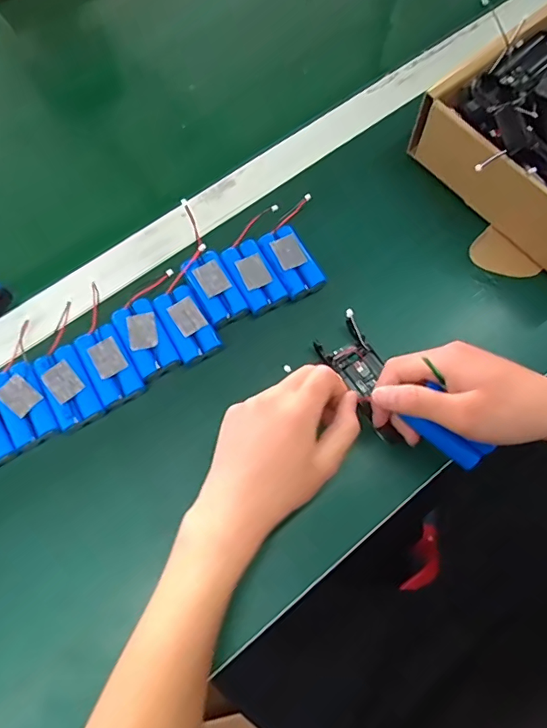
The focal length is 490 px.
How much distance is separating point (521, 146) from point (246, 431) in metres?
0.319

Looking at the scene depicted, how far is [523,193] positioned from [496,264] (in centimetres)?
9.6

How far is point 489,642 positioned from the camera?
44.7cm

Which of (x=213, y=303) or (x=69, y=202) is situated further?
(x=69, y=202)

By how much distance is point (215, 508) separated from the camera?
31.9 centimetres

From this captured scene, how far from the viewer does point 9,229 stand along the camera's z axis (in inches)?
62.00

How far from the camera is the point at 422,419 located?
1.145 feet

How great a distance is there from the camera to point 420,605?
0.494 metres

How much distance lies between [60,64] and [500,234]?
135.3 centimetres

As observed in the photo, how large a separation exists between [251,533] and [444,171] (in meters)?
0.376

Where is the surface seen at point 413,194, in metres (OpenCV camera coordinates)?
(0.142, -0.172, 0.496)

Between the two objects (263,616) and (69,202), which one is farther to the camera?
(69,202)

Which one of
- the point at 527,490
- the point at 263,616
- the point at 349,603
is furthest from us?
the point at 527,490

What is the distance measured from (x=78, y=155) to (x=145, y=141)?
0.820ft

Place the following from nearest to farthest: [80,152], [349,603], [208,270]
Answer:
[208,270]
[349,603]
[80,152]

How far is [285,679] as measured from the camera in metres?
0.475

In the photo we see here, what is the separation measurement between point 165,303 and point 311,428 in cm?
18.2

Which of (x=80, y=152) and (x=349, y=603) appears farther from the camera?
(x=80, y=152)

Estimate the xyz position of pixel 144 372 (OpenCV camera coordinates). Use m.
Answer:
(-0.106, 0.007, 0.404)

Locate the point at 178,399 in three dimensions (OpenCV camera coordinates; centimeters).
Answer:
(-8.3, 3.1, 42.9)

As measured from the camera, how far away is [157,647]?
298 mm

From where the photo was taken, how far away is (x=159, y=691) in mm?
290

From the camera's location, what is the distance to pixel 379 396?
352 mm
